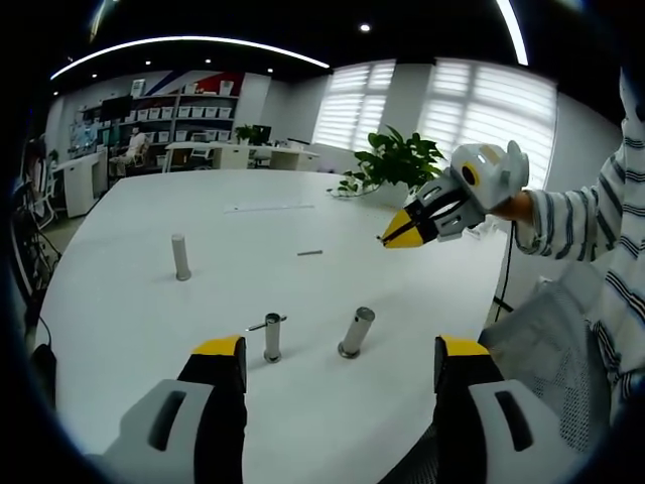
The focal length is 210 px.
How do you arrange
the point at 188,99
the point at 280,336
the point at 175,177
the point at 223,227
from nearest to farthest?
the point at 280,336
the point at 223,227
the point at 175,177
the point at 188,99

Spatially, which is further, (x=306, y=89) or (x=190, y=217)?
(x=306, y=89)

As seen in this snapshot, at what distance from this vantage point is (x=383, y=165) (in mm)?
849

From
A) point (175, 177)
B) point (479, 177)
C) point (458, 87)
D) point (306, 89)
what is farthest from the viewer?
point (306, 89)

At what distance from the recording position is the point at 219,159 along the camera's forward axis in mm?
2515

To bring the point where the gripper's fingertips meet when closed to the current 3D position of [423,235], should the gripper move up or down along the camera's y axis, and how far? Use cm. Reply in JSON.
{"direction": "up", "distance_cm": 7.2}

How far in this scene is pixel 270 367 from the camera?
0.608ft

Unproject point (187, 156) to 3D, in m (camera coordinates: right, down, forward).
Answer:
(-3.224, -1.941, 3.489)

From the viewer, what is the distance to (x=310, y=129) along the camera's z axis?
4.114 metres

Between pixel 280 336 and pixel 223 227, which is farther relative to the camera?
pixel 223 227

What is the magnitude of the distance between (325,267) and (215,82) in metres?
5.496

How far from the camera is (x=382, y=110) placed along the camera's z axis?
8.936ft

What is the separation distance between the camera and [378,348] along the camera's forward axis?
0.790 feet

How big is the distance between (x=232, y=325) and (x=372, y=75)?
13.143 feet

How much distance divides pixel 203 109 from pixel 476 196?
5376 millimetres

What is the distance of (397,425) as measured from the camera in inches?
5.86

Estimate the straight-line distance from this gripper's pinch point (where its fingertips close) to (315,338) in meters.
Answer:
0.134

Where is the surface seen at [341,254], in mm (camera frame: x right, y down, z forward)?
(8, 16, 435)

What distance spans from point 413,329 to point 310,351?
0.509 ft

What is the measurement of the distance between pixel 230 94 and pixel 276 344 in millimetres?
5554

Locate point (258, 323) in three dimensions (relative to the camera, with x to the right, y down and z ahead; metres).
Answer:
(-0.094, 0.092, 0.233)

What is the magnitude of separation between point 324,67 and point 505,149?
366.4 cm

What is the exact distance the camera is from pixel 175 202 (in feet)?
1.558

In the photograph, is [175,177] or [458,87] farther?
[458,87]

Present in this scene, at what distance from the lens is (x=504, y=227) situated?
1.749 metres

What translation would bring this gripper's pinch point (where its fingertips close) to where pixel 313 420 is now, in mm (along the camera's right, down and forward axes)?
(-24, 97, 28)

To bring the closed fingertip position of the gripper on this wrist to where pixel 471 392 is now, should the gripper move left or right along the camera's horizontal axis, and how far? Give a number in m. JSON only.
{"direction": "right", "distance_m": 0.046}
